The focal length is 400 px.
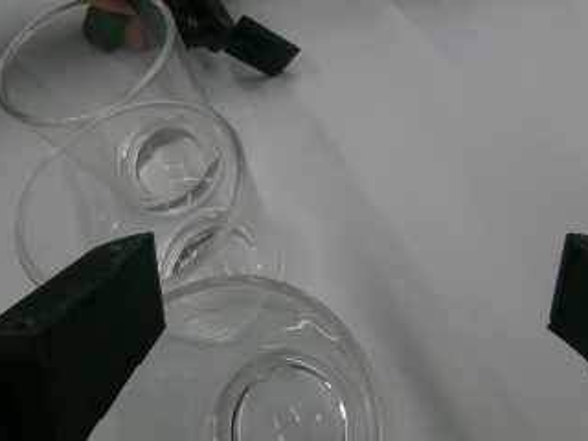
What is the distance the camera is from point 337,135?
0.227 meters

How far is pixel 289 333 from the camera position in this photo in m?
0.179

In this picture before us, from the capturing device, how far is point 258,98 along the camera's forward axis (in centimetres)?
25.2

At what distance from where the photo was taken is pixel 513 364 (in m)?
0.157

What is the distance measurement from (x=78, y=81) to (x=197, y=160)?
13.0 centimetres

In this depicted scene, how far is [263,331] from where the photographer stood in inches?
7.09

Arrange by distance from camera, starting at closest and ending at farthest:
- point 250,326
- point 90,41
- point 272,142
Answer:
point 250,326, point 272,142, point 90,41

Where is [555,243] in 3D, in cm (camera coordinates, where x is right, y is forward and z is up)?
(12.1, 17.5, -1.1)

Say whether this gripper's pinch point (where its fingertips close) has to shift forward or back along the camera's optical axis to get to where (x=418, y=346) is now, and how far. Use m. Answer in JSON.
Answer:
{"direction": "forward", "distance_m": 0.057}

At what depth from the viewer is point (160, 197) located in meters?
0.222

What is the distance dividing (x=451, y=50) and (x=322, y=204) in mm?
130

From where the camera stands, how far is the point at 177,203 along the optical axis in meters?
0.222

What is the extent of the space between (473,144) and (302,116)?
0.098 metres

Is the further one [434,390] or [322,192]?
[322,192]

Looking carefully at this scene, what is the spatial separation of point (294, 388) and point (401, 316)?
0.056 meters

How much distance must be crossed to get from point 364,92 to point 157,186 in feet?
0.432

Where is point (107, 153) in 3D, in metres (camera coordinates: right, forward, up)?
(-0.096, 0.214, 0.035)

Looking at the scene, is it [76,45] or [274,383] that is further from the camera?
[76,45]

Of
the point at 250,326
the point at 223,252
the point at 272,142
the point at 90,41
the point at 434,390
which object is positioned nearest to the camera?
the point at 434,390

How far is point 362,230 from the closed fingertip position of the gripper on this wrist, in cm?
8.8

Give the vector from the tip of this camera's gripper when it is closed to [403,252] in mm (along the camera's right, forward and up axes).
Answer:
(35, 77, -9)

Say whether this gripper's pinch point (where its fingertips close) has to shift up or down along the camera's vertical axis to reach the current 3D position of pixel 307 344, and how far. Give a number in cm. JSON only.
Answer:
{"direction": "down", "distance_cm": 4.8}

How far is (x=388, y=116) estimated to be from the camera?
0.740ft

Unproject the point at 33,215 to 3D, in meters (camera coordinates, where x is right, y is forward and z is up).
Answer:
(-0.152, 0.244, 0.003)

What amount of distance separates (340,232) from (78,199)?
0.156m

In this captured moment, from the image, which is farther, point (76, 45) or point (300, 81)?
point (76, 45)

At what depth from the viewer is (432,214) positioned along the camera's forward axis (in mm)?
194
